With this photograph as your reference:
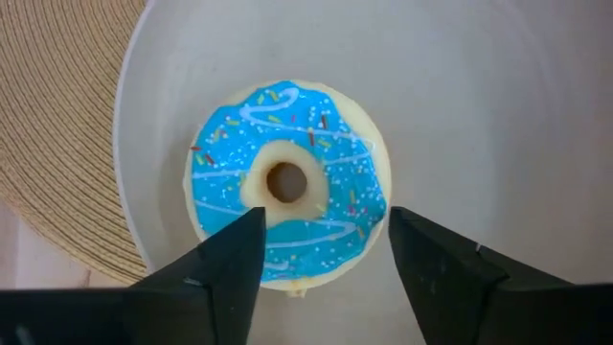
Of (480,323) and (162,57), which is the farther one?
(162,57)

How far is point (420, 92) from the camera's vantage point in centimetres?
13.5

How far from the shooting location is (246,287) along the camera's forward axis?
0.080m

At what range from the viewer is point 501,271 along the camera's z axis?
6.2 cm

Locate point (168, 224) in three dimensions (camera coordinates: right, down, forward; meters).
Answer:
(-0.060, 0.022, 0.135)

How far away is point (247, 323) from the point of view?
3.26 inches

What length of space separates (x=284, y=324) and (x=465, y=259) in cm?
9.4

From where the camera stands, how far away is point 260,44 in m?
0.141

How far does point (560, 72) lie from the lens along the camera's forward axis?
11.7 cm

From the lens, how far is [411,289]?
90mm

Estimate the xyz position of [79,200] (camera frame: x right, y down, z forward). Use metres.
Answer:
(-0.121, 0.015, 0.165)

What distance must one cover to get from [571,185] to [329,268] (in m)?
0.097

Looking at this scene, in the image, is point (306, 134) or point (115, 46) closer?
point (306, 134)

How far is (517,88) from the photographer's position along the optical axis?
0.126m

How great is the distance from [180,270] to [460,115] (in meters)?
0.124

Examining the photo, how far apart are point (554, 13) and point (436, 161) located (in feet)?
0.223

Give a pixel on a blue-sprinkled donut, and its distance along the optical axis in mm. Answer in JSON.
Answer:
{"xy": [286, 182], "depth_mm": 127}

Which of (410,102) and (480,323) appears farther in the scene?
(410,102)
